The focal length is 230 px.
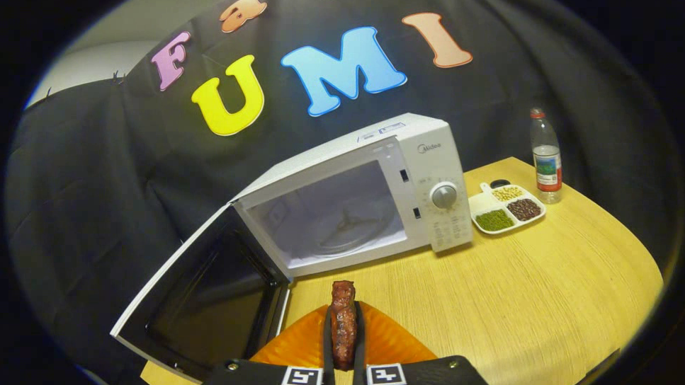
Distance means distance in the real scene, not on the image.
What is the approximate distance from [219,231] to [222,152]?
584 millimetres

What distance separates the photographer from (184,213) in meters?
0.872

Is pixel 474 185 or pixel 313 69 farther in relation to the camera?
pixel 313 69

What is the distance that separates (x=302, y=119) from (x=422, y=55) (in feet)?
1.564

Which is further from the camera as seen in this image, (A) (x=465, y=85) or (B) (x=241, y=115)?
(B) (x=241, y=115)

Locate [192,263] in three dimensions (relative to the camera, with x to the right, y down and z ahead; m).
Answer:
(-0.194, 0.099, 0.239)

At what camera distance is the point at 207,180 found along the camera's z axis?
2.706 feet

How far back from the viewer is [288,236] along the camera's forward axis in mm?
504

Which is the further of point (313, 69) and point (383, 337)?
point (313, 69)

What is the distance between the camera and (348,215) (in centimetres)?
55.8

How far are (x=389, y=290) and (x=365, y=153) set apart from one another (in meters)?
0.247

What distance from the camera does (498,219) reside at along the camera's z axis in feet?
1.209

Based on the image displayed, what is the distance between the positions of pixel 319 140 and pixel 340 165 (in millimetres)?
451

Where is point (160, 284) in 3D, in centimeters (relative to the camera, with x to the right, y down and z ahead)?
(-19.5, 10.5, 17.0)

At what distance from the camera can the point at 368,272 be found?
403 mm

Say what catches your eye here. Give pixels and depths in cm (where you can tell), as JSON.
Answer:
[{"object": "orange plate", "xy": [393, 342], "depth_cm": 8.1}, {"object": "white microwave", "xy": [429, 163], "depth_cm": 29.8}, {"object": "white divided tray", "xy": [507, 211], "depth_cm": 36.9}, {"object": "wooden table", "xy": [521, 290], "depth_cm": 21.3}, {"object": "plastic bottle", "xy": [547, 156]}]

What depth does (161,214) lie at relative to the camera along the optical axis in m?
0.840

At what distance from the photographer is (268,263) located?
416mm
